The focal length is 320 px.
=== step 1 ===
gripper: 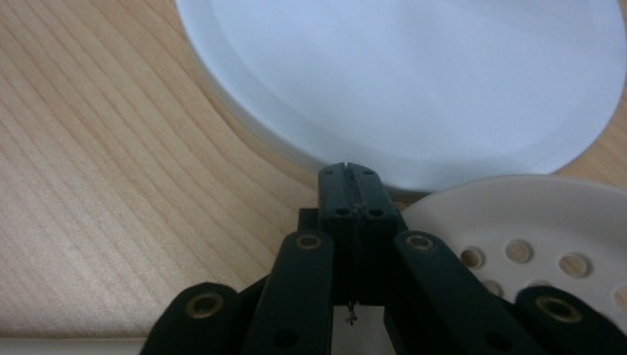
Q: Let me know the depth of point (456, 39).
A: About 0.14 meters
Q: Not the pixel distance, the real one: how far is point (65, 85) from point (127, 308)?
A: About 0.08 meters
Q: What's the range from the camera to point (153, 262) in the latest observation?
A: About 0.10 meters
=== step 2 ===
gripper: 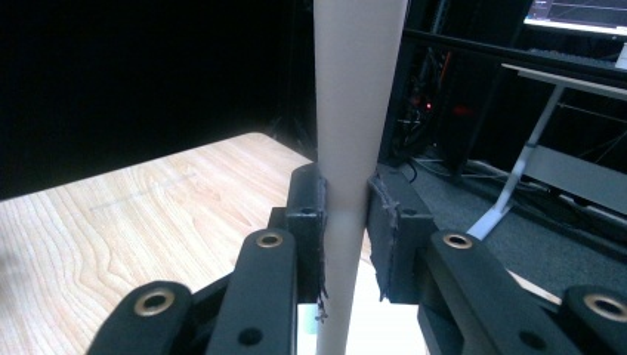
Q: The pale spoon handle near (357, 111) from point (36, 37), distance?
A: About 1.26 meters
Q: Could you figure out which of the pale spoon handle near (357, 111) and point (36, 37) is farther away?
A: Point (36, 37)
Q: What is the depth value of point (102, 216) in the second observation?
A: About 0.41 meters
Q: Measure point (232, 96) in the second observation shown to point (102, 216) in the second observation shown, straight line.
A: About 1.16 meters
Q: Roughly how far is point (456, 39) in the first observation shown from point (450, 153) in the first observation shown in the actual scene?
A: About 0.05 meters
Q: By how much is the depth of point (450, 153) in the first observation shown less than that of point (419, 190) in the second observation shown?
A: 1.53 meters
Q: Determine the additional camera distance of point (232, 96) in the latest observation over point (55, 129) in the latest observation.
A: About 0.41 meters
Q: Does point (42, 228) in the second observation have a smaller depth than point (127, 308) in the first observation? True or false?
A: False
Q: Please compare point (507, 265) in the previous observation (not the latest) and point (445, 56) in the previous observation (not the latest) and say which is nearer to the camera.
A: Point (507, 265) in the previous observation (not the latest)
